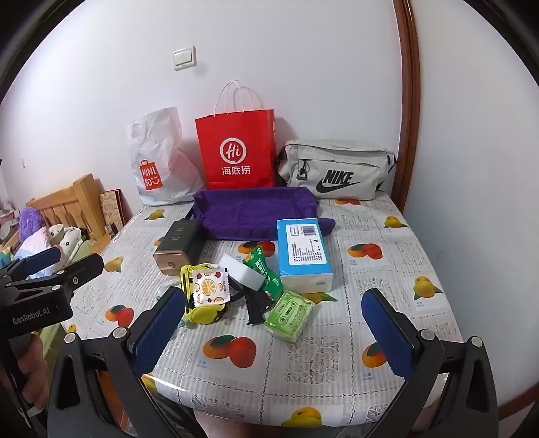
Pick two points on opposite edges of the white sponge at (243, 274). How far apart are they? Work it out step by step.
True size ≈ 9.0 cm
Endpoints: (219, 259), (261, 285)
Apparent size = √((261 − 219)² + (285 − 259)²) = 49 px
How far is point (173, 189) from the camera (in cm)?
61.3
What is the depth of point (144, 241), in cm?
50.3
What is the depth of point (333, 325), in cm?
29.9
